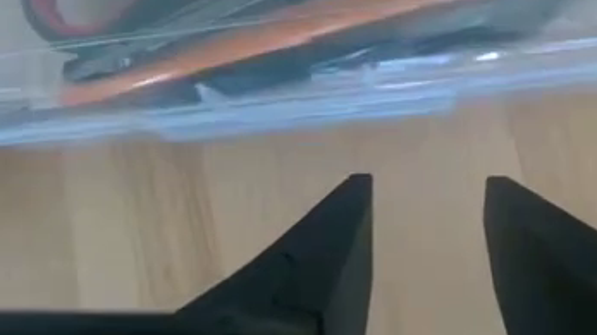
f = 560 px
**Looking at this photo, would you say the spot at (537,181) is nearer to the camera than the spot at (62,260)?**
Yes

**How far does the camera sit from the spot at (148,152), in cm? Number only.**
18.2

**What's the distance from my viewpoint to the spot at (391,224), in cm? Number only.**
16.1

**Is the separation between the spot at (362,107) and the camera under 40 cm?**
Yes

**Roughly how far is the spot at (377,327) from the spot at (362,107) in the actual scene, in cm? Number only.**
6.3

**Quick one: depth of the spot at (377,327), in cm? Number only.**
16.0

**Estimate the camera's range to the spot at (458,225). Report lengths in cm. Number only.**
15.6

